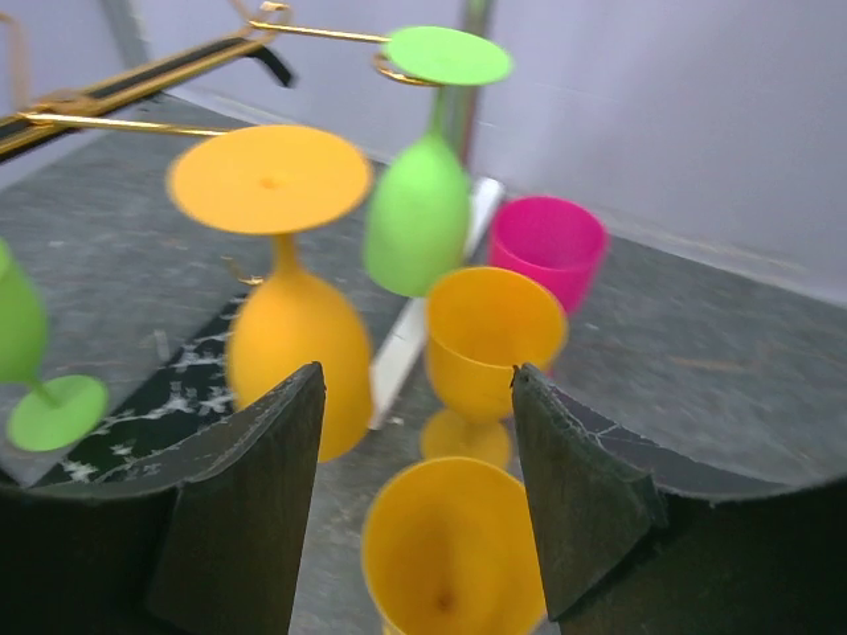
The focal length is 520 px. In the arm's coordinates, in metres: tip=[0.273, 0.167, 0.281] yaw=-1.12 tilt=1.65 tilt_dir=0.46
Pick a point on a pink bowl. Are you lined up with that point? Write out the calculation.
Pink bowl: at (548, 238)
Where the gripper would land if lowered vertically: (407, 573)
Error right in the picture ≈ 0.107 m
Error up in the picture ≈ 0.239 m
Picture right, in the arm's axes = (cos(yaw), sin(yaw)) = (cos(-1.12), sin(-1.12)) = (0.436, -0.900)
Picture up, in the arm's axes = (-sin(yaw), cos(yaw)) = (0.900, 0.436)
Move = error right × picture right + error up × picture up = 0.107 × (0.436, -0.900) + 0.239 × (0.900, 0.436) = (0.262, 0.008) m
New position = tip + move = (0.273, 0.167) + (0.262, 0.008) = (0.535, 0.175) m
Distance to move = √(0.262² + 0.008²) = 0.262 m
Lined up (within 0.02 m)? 0.262 ≥ 0.02, so no
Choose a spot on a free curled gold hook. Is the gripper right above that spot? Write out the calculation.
Free curled gold hook: at (380, 62)
Where the gripper would land if lowered vertically: (407, 573)
Error right in the picture ≈ -0.023 m
Error up in the picture ≈ 0.222 m
Picture right, in the arm's axes = (cos(yaw), sin(yaw)) = (cos(-1.12), sin(-1.12)) = (0.436, -0.900)
Picture up, in the arm's axes = (-sin(yaw), cos(yaw)) = (0.900, 0.436)
Move = error right × picture right + error up × picture up = -0.023 × (0.436, -0.900) + 0.222 × (0.900, 0.436) = (0.190, 0.117) m
New position = tip + move = (0.273, 0.167) + (0.190, 0.117) = (0.463, 0.284) m
Distance to move = √(0.190² + 0.117²) = 0.223 m
Lined up (within 0.02 m)? 0.223 ≥ 0.02, so no
